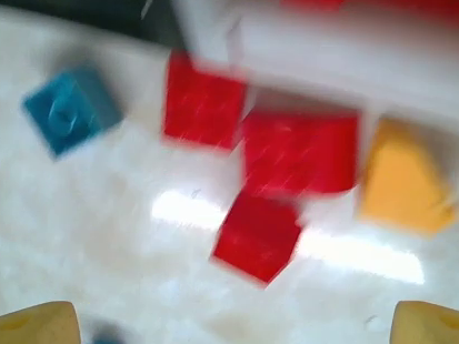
Tell me if the orange-yellow sloped brick at [406, 194] is wider than 40mm. (Y/N)
N.
Could you tell me the width of the red lego at [260, 230]? I need it in mm. Roughly is fine.
About 30mm.
Need the red two-stud brick at [297, 155]'s length. I need it in mm. Roughly is fine.
About 46mm.
how wide would u say the red two-stud brick at [297, 155] is
I need it in mm. Roughly is fine.
About 32mm.
What's the as-the-crow-flies distance from the red lego at [260, 230] to the orange-yellow sloped brick at [406, 194]? I need it in mm. Roughly is fine.
About 58mm.
